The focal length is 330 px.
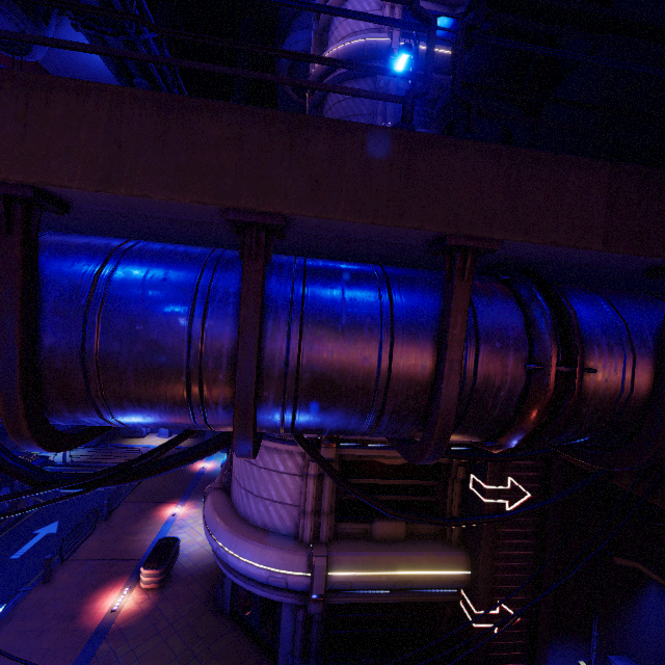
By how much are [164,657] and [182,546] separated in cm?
580

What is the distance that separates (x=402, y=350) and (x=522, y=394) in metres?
1.11

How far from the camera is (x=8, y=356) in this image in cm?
216

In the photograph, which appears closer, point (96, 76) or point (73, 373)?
point (73, 373)

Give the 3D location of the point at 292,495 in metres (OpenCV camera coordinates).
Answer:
(-1.30, 5.30, 10.84)

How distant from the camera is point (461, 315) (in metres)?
2.47

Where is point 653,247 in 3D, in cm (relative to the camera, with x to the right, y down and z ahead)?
(240, -63, 249)

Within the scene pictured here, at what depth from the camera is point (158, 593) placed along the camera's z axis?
13789mm

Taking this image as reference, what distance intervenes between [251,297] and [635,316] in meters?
3.41

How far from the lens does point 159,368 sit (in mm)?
2426

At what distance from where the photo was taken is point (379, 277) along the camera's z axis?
2871mm

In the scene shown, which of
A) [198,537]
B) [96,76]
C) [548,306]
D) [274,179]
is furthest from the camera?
[96,76]

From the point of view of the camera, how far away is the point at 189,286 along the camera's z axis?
2.51 meters

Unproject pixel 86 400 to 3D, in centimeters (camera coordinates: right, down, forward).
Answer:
(-185, 51, 250)

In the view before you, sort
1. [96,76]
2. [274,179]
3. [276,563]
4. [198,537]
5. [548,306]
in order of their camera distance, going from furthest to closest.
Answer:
[96,76], [198,537], [276,563], [548,306], [274,179]

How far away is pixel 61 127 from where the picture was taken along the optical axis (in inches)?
78.9

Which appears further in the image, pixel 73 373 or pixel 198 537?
pixel 198 537

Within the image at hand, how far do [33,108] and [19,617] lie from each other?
728 inches

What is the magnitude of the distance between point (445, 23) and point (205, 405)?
25.1 m

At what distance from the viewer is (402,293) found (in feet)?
9.14

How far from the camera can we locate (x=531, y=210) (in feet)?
7.77

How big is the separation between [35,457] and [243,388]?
29.1m

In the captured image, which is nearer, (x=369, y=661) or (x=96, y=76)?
(x=369, y=661)
